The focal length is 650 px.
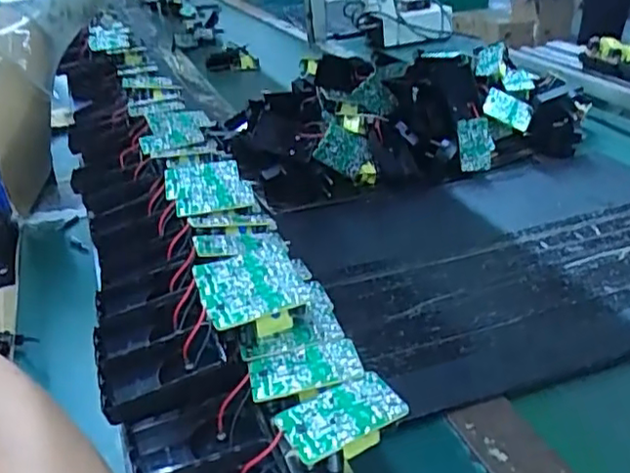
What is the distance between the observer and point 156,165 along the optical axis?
0.630 m

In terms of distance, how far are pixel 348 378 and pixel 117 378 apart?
0.460 feet

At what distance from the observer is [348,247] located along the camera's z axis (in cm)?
64.9

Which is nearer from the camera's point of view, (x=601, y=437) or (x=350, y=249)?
(x=601, y=437)

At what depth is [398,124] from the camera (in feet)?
2.647

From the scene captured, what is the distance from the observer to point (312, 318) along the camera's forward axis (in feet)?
1.372

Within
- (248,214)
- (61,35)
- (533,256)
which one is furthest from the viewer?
(61,35)

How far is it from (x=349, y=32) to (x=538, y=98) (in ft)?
2.188

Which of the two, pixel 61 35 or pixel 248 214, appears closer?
pixel 248 214

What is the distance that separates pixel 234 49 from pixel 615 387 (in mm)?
1008

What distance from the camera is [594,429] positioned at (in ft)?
1.433

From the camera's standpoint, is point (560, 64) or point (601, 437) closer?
point (601, 437)

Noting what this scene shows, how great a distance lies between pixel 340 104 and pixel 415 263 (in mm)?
276

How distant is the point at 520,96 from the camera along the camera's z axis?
86.1cm

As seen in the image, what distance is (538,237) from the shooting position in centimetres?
66.9

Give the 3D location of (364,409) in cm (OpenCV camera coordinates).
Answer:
(2.7, 9.2, 34.5)

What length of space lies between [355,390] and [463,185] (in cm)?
49.3

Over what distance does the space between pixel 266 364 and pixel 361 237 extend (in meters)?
0.301

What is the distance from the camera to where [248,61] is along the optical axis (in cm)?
134.4

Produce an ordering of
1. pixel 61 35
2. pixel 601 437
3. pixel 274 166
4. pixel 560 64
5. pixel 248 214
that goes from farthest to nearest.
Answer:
pixel 560 64 → pixel 61 35 → pixel 274 166 → pixel 248 214 → pixel 601 437

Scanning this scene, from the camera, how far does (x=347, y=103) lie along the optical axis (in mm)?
808

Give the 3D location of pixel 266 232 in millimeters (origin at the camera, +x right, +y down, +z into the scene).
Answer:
(-36, -3, 485)

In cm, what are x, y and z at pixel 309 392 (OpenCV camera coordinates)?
(-0.3, 8.6, 36.0)
